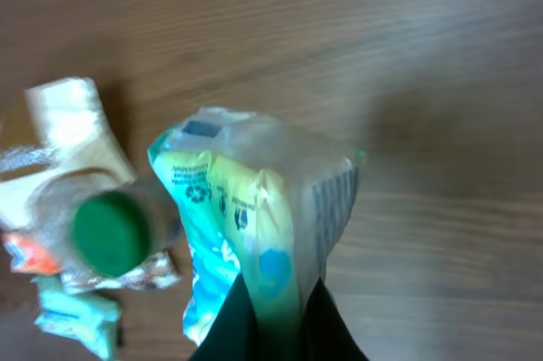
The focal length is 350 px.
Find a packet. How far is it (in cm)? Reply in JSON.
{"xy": [79, 316], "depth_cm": 40.3}
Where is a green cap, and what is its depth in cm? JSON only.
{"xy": [111, 232], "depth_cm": 25.8}
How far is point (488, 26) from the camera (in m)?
0.217
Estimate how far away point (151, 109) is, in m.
0.323
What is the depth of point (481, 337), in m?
0.263
